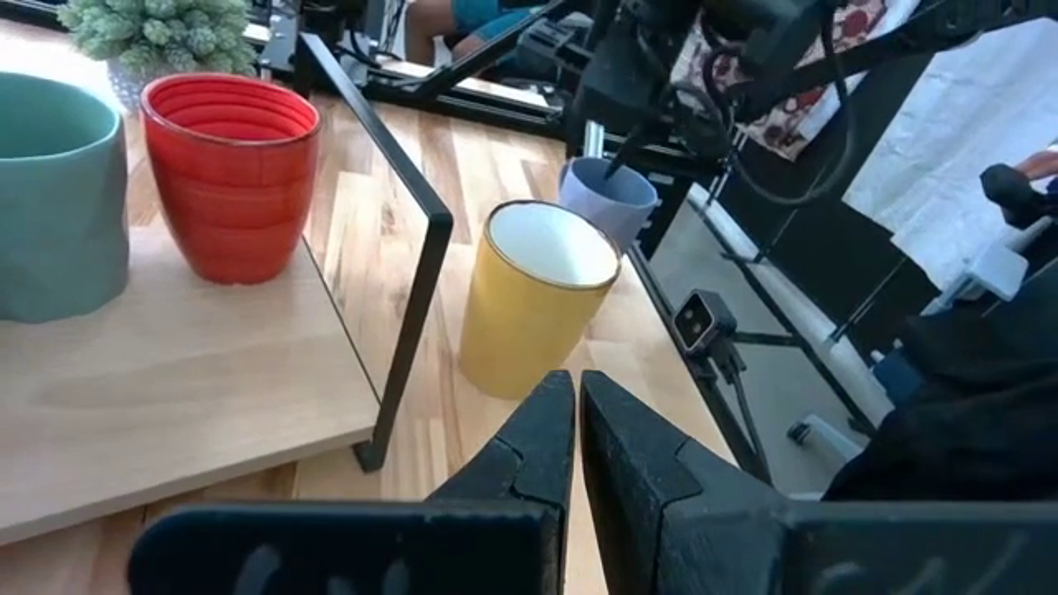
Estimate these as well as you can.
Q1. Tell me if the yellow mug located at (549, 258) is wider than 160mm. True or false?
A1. False.

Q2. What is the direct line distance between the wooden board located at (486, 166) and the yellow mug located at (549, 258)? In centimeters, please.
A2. ~36.0cm.

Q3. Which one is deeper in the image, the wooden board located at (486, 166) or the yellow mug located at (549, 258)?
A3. The wooden board.

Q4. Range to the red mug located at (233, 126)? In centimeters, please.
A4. ~32.1cm.

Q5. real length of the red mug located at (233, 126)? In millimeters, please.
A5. ~123mm.

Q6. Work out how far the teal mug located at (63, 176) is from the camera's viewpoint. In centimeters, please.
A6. ~23.2cm.

